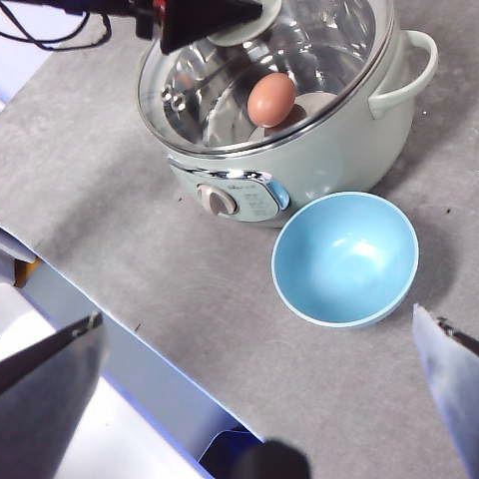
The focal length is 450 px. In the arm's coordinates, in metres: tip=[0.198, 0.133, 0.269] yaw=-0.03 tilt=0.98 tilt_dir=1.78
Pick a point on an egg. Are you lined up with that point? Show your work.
Egg: at (271, 99)
Going straight down, the gripper lands at: (374, 450)
Gap right in the picture ≈ -0.049 m
Gap up in the picture ≈ 0.296 m
Picture right, in the arm's axes = (cos(yaw), sin(yaw)) = (cos(-0.03), sin(-0.03)) = (1.000, -0.030)
Picture up, in the arm's axes = (-sin(yaw), cos(yaw)) = (0.030, 1.000)
Move = gap right × picture right + gap up × picture up = -0.049 × (1.000, -0.030) + 0.296 × (0.030, 1.000) = (-0.040, 0.297) m
Target = tip + move = (0.198, 0.133) + (-0.040, 0.297) = (0.158, 0.430) m
Length of the move = √((-0.040)² + 0.297²) = 0.300 m
Lined up (within 0.02 m)? 0.300 ≥ 0.02, so no
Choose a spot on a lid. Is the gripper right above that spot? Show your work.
Lid: at (322, 42)
Going straight down, the gripper lands at: (374, 450)
Gap right in the picture ≈ 0.005 m (measured in the arm's xy plane; from this camera angle, the point appears left of the landing spot)
Gap up in the picture ≈ 0.353 m
Picture right, in the arm's axes = (cos(yaw), sin(yaw)) = (cos(-0.03), sin(-0.03)) = (1.000, -0.030)
Picture up, in the arm's axes = (-sin(yaw), cos(yaw)) = (0.030, 1.000)
Move = gap right × picture right + gap up × picture up = 0.005 × (1.000, -0.030) + 0.353 × (0.030, 1.000) = (0.016, 0.353) m
Target = tip + move = (0.198, 0.133) + (0.016, 0.353) = (0.214, 0.486) m
Length of the move = √(0.016² + 0.353²) = 0.353 m
Lined up (within 0.02 m)? 0.353 ≥ 0.02, so no
